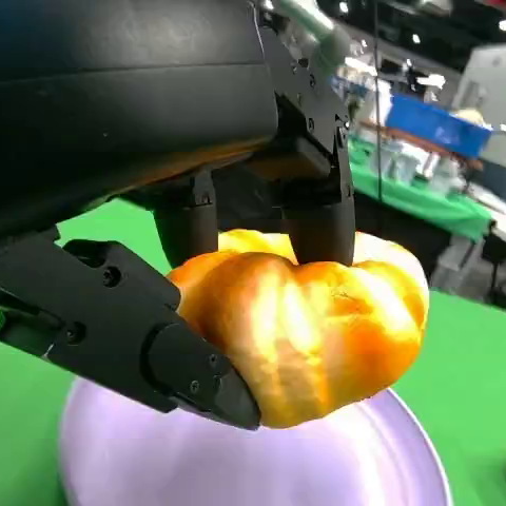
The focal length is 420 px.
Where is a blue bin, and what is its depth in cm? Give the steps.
Pixel: (439, 121)
Edges: (389, 108), (484, 144)
Apparent span = √((484 − 389)² + (144 − 108)²) = 102 px
Real span ≈ 23.2 cm
Distance from the camera = focal length × real span / apparent span = 420 × 23.2 / 102 = 95.5 cm
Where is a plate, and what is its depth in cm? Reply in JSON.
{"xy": [259, 463], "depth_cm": 21.5}
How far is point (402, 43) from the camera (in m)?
5.463
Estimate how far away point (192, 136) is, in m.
0.071
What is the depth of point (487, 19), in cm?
522.0
